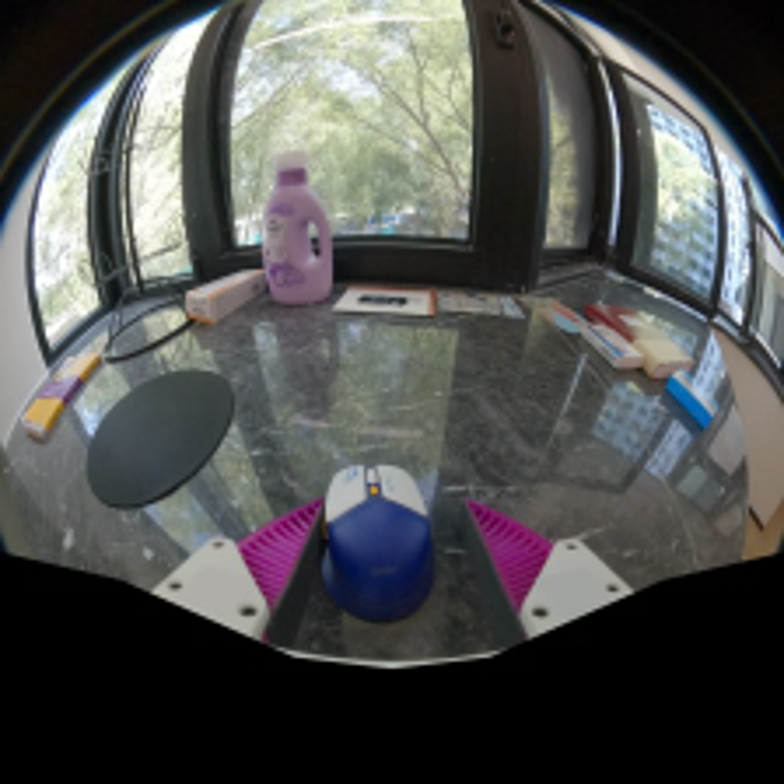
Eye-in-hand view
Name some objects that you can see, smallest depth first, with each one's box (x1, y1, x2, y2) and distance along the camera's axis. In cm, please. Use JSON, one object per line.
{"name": "black round mouse pad", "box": [88, 371, 234, 508], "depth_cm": 24.5}
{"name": "yellow box", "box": [186, 270, 266, 326], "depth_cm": 43.4}
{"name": "purple detergent bottle", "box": [262, 150, 332, 304], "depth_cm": 46.7}
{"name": "white card", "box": [332, 287, 434, 315], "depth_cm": 50.6}

